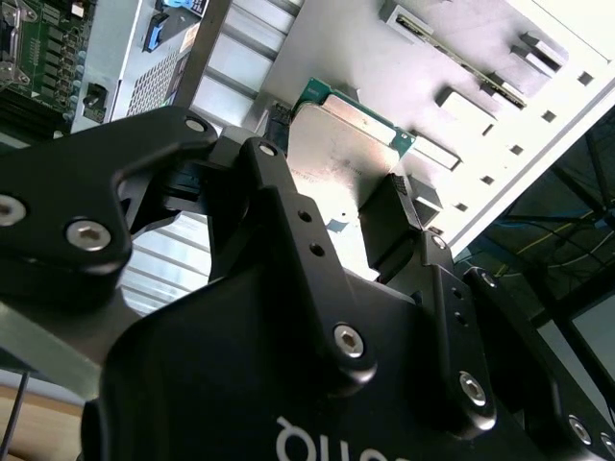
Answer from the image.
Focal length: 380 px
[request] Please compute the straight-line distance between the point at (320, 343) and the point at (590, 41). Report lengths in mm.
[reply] ~392mm
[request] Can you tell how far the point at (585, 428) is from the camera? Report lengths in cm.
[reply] ~8.6cm
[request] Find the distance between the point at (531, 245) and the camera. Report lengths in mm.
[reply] ~1475mm
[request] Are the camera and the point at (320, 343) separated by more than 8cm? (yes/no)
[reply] No
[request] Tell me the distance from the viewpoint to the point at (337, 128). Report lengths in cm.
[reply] ~14.1cm
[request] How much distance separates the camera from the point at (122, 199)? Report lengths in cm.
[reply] ~8.3cm
